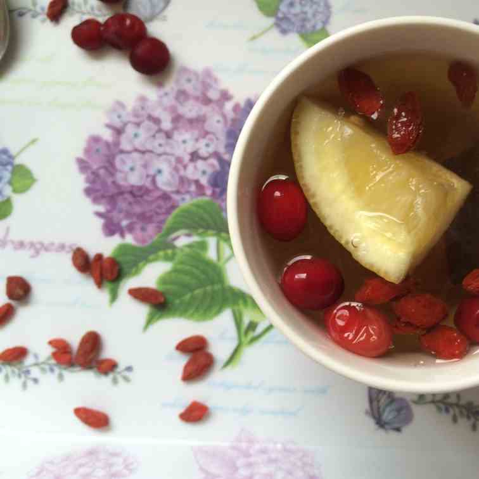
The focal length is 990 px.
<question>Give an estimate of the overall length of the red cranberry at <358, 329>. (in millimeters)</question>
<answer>around 18mm</answer>
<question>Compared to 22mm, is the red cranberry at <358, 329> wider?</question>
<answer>no</answer>
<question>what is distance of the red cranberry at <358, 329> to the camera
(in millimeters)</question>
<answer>Roughly 234mm.</answer>
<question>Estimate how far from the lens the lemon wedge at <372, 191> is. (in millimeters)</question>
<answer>The depth is 232mm.</answer>
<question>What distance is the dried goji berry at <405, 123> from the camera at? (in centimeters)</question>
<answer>Somewhere near 23.9cm.</answer>
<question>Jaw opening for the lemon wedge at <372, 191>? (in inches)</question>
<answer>I'd put it at 1.0in.</answer>
